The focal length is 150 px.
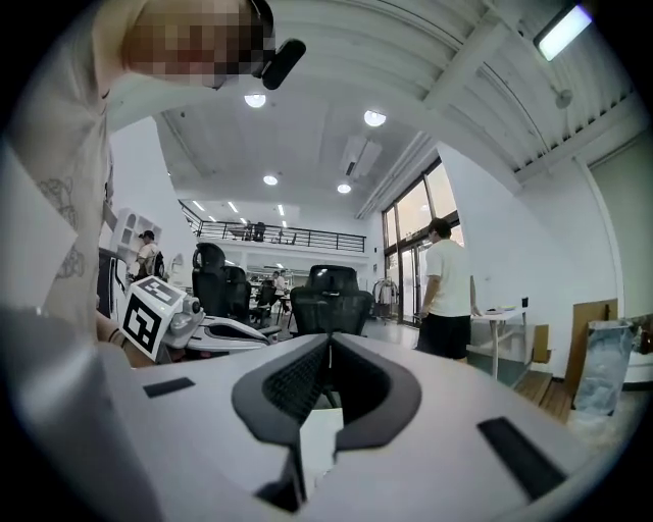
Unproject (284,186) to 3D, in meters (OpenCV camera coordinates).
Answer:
(-1.909, -3.086, 5.943)

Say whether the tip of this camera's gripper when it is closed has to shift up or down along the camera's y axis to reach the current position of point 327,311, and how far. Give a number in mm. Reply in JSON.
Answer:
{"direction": "down", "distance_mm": 268}

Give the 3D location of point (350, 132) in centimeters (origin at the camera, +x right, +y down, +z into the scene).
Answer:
(58.9, -369.2, 368.7)

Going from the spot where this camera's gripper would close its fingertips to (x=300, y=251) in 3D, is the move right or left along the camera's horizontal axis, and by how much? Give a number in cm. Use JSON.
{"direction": "left", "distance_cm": 114.2}

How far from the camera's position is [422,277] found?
144.59 inches

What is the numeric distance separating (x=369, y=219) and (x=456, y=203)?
160.77 inches

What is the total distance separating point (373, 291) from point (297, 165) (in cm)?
523.5

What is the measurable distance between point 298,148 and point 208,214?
5.639m

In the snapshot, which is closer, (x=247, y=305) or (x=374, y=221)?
(x=247, y=305)

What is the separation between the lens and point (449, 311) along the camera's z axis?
104.1 cm

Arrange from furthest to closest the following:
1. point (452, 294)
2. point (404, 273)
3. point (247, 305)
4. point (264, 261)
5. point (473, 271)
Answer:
1. point (264, 261)
2. point (404, 273)
3. point (473, 271)
4. point (247, 305)
5. point (452, 294)

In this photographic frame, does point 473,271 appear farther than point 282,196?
No

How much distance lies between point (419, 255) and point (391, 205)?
2594 mm

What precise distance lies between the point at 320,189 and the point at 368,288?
14.713ft

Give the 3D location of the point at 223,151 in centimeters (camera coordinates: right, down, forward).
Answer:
(-378.0, -387.9, 419.5)

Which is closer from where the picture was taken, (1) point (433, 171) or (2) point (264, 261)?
(1) point (433, 171)

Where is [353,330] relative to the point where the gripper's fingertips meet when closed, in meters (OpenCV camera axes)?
(0.161, 0.411, 0.846)

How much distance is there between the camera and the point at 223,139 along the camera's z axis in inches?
147.22

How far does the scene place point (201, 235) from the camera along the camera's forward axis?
17.634 feet

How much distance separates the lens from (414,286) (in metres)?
3.914

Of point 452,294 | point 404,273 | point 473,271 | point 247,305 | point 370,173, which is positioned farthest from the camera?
point 370,173

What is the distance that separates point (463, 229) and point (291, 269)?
5719mm

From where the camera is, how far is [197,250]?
2.561ft

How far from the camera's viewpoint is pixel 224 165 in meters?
4.796

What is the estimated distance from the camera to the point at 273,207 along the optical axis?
623.7 cm

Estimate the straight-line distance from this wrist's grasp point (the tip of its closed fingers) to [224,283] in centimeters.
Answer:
85.5

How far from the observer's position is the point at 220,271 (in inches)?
29.73
